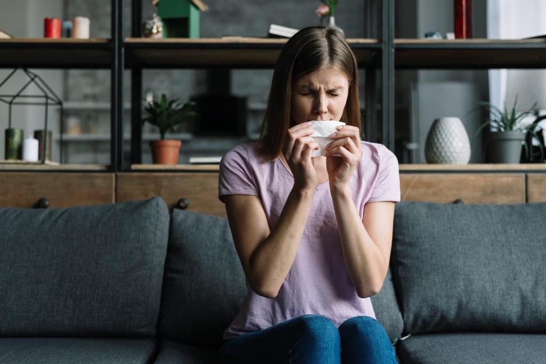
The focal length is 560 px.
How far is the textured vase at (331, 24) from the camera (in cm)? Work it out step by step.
Endpoints: (320, 19), (344, 31)
Actual size ≈ 11.4 cm
Size in pixels = √((344 - 320)² + (31 - 19)²) = 27 px
Distance from the camera = focal length · actual size / size in pixels = 560 · 11.4 / 27 = 236.4 cm
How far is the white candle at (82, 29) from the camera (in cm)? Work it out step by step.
Endpoints: (81, 16), (81, 39)
Actual size ≈ 8.8 cm
Size in pixels = 39 - 16 = 23 px
Distance from the camera = focal length · actual size / size in pixels = 560 · 8.8 / 23 = 214.3 cm
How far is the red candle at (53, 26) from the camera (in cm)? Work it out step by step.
Endpoints: (52, 17), (52, 38)
Actual size ≈ 8.4 cm
Size in pixels = 38 - 17 = 21 px
Distance from the camera = focal length · actual size / size in pixels = 560 · 8.4 / 21 = 224.0 cm
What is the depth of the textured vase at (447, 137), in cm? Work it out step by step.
Endpoints: (447, 116), (447, 164)
Actual size ≈ 17.8 cm
Size in pixels = 164 - 116 = 48 px
Distance from the camera = focal length · actual size / size in pixels = 560 · 17.8 / 48 = 207.7 cm
